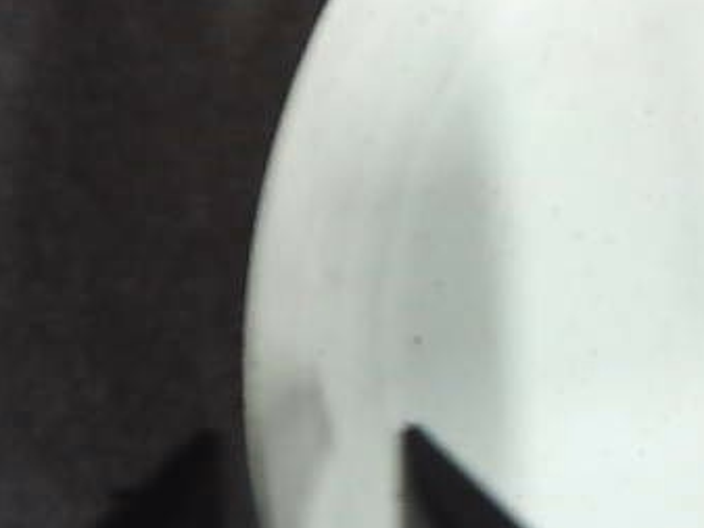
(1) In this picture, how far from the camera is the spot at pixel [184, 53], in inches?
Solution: 5.4 inches from the camera.
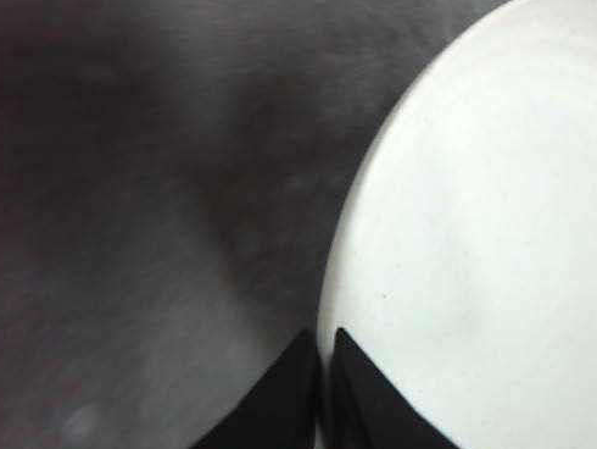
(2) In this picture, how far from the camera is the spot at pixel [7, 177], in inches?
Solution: 8.6 inches from the camera.
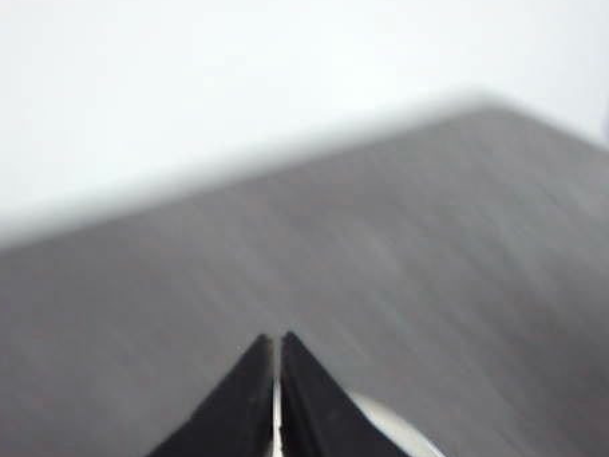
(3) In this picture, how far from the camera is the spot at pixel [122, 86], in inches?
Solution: 28.0 inches from the camera.
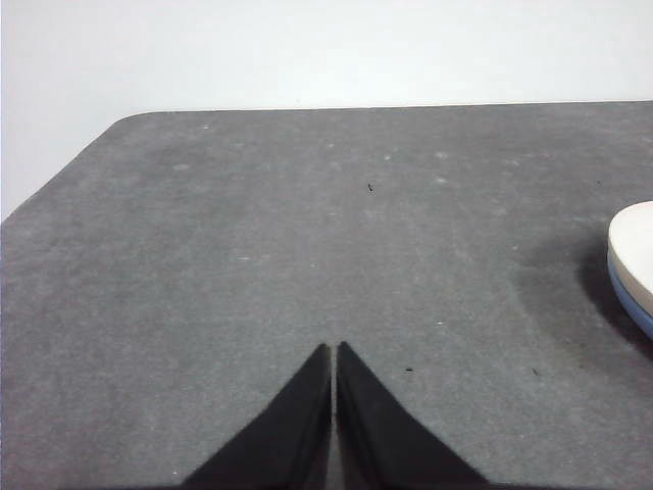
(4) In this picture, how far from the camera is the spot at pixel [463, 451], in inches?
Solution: 9.0 inches from the camera.
